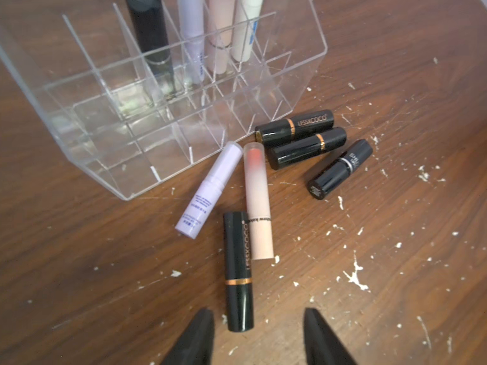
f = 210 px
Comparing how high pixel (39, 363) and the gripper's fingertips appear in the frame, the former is lower.
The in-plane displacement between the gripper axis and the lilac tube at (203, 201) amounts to 4.0 cm to the left and 0.7 cm up.
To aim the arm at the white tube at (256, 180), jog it 0.1 cm to the right and 1.4 cm up.
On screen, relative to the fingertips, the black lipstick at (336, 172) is higher.
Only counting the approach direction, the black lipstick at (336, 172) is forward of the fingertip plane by 12.2 cm.
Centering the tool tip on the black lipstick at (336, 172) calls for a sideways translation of 7.6 cm to the right.
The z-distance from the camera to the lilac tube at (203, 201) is 16.4 cm.
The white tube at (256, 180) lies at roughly 18.1 cm from the camera.
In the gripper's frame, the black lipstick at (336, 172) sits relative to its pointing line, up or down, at 1.2 cm up.
